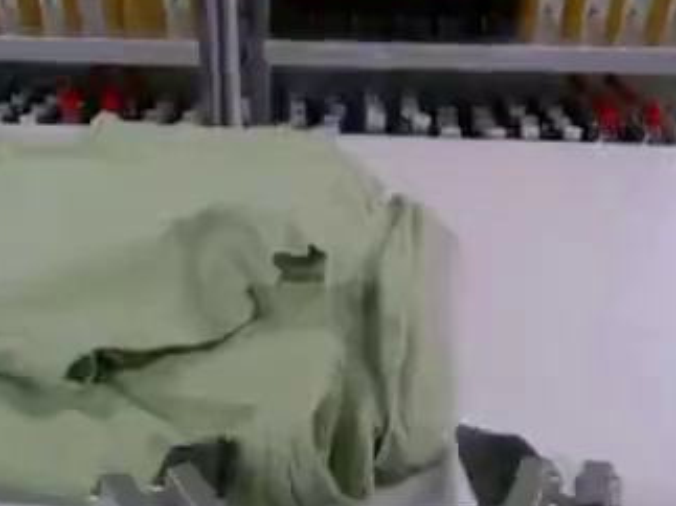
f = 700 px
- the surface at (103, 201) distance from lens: 16 in.
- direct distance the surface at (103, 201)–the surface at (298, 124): 36 in.
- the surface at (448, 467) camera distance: 9 in.
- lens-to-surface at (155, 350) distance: 11 in.
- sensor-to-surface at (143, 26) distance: 48 in.
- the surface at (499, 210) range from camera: 17 in.
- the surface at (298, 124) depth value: 52 in.
